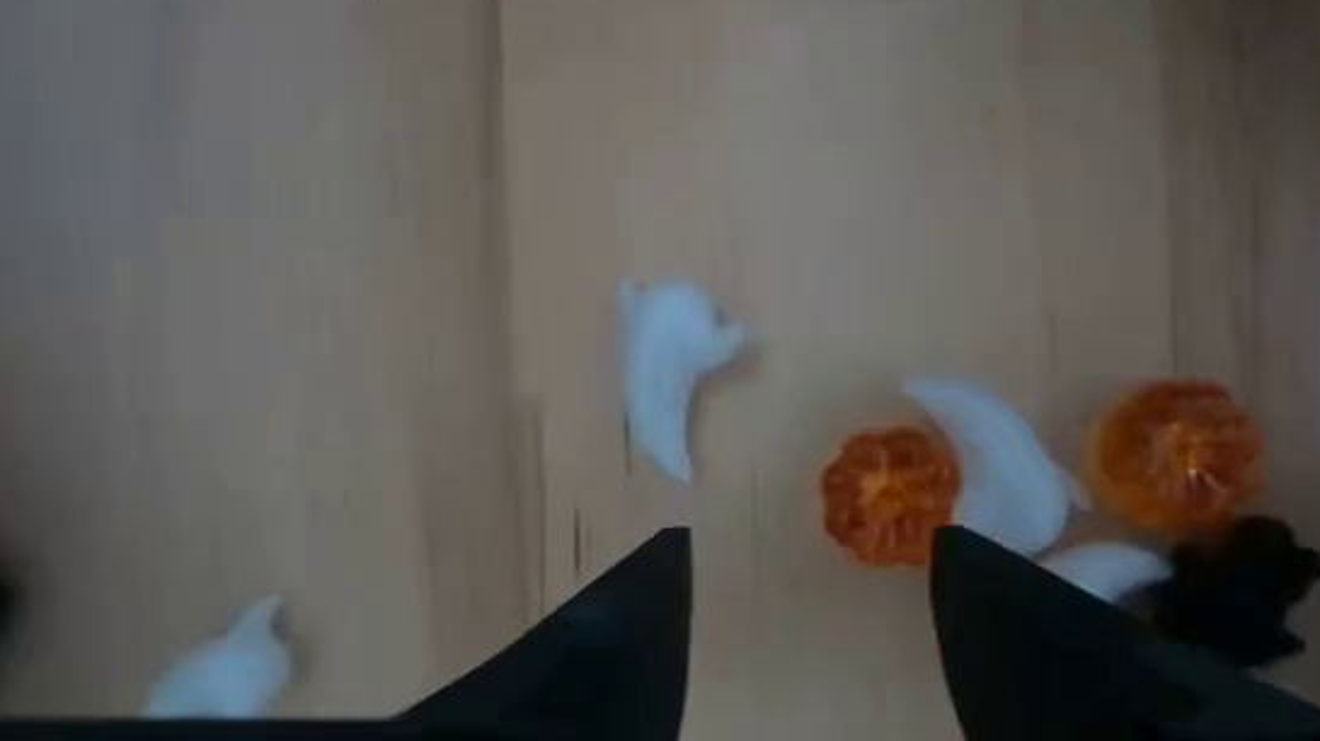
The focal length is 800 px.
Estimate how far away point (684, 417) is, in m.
0.136
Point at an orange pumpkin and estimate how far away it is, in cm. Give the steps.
Pixel: (1175, 456)
Edge pixels: (1175, 381), (1175, 531)
Apparent size = 531 - 381 = 150 px
Physical size ≈ 2.4 cm
Depth = focal length × physical size / apparent size = 800 × 2.4 / 150 = 12.8 cm
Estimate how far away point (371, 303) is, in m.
0.149
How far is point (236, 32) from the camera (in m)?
0.154
